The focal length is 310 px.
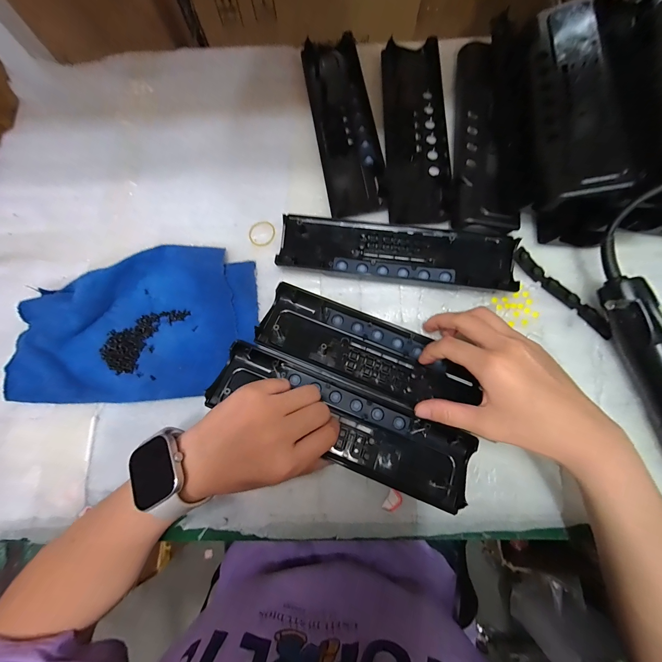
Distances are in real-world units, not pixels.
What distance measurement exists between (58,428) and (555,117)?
586mm

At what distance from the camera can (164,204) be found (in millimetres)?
362

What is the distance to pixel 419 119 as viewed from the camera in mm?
369

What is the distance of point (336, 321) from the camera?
1.046ft

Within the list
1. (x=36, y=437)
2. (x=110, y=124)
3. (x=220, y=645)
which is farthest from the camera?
(x=110, y=124)

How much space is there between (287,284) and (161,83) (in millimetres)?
329

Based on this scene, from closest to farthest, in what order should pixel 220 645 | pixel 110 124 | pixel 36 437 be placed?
pixel 220 645 → pixel 36 437 → pixel 110 124

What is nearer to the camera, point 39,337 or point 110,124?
point 39,337

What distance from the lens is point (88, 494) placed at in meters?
0.292

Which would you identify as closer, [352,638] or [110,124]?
[352,638]

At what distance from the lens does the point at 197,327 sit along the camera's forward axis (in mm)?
323

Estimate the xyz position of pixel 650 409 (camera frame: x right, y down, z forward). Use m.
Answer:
(0.297, 0.073, 0.285)

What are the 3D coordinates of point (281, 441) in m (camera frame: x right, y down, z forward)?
(-0.035, 0.078, 0.216)

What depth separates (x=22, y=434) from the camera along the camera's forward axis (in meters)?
0.304

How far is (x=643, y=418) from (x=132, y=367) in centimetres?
49.9

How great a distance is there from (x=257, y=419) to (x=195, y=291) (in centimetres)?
17.8

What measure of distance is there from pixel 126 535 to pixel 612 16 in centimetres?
69.5

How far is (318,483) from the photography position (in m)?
0.291

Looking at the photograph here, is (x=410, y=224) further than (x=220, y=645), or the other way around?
(x=410, y=224)

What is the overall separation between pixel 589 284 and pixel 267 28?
3.063ft

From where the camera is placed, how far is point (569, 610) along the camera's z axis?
27.89 inches

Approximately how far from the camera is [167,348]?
1.047 ft

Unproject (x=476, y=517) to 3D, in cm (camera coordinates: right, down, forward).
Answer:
(13.3, 17.1, 28.0)
